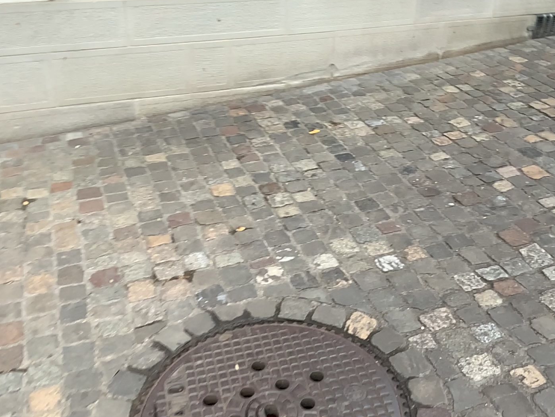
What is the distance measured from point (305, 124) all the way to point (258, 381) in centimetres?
177

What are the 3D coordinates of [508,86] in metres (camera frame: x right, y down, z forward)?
(1.35, -0.72, 3.66)

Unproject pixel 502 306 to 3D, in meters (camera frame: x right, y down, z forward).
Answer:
(0.73, 0.32, 2.03)

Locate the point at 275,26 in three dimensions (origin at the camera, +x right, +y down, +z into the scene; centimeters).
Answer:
(-1, -102, 356)

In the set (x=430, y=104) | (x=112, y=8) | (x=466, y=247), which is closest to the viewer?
(x=466, y=247)

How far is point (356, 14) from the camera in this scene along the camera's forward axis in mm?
3736

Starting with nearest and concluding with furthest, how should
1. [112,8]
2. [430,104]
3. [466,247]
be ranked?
[466,247] < [112,8] < [430,104]

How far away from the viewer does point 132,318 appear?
204 cm

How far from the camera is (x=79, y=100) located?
331 centimetres

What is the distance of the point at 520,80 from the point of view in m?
3.74

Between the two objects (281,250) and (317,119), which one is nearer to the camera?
(281,250)

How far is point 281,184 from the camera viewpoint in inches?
109

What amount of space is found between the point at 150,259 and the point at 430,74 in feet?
7.64

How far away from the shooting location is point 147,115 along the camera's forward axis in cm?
345

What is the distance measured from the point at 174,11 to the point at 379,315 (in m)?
2.06

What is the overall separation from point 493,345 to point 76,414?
1195 mm

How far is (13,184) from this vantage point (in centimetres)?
283

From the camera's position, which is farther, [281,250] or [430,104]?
[430,104]

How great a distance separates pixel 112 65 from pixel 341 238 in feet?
5.40

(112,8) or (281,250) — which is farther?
(112,8)

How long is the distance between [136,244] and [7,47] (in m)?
1.33

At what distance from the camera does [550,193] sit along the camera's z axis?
2.63 m

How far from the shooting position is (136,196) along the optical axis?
273 cm
